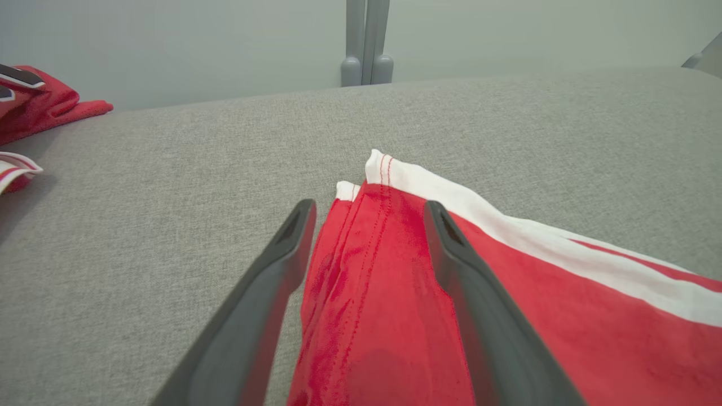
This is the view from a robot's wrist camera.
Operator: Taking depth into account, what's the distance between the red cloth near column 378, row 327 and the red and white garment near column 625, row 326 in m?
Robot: around 0.12 metres
